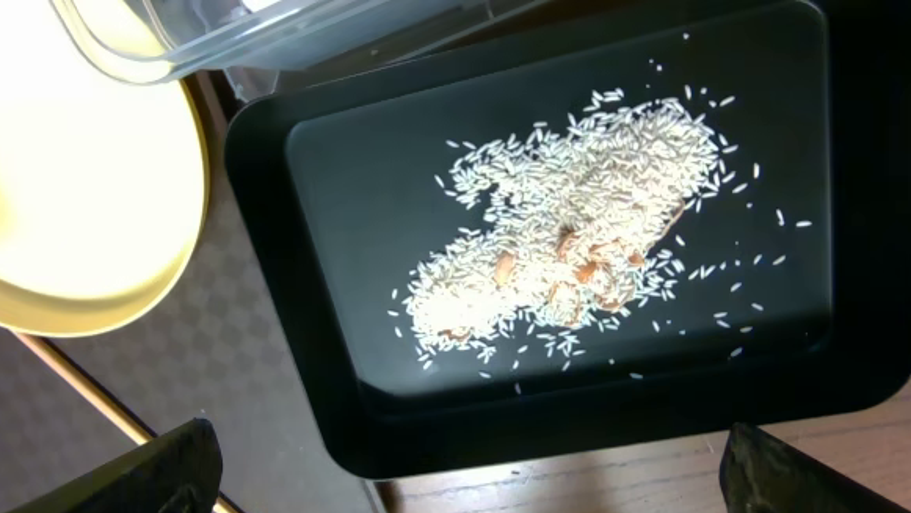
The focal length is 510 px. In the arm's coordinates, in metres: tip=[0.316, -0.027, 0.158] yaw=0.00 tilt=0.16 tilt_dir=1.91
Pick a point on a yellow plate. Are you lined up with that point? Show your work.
Yellow plate: at (87, 162)
Spot straight below the gripper: (484, 260)
Error right in the image: about -0.202 m
Error up in the image: about 0.048 m
Image right, in the arm's axes = (cos(yaw), sin(yaw)) = (cos(0.00), sin(0.00)) = (1.000, 0.000)
Image up, in the arm's axes = (-sin(yaw), cos(yaw)) = (0.000, 1.000)
Move = error right * image right + error up * image up = -0.202 * (1.000, 0.000) + 0.048 * (0.000, 1.000) = (-0.202, 0.048) m
Goal = tip + move = (0.316, -0.027) + (-0.202, 0.048) = (0.114, 0.021) m
Length of the move = sqrt((-0.202)^2 + 0.048^2) = 0.208 m
Lined up (within 0.02 m)? 0.208 >= 0.02, so no
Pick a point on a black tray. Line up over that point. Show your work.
Black tray: at (337, 151)
Spot straight below the gripper: (484, 260)
Error right in the image: about -0.071 m
Error up in the image: about 0.053 m
Image right, in the arm's axes = (cos(yaw), sin(yaw)) = (cos(0.00), sin(0.00)) = (1.000, 0.000)
Image up, in the arm's axes = (-sin(yaw), cos(yaw)) = (0.000, 1.000)
Move = error right * image right + error up * image up = -0.071 * (1.000, 0.000) + 0.053 * (0.000, 1.000) = (-0.071, 0.053) m
Goal = tip + move = (0.316, -0.027) + (-0.071, 0.053) = (0.245, 0.026) m
Length of the move = sqrt((-0.071)^2 + 0.053^2) = 0.089 m
Lined up before moving (within 0.02 m)? 0.089 >= 0.02, so no
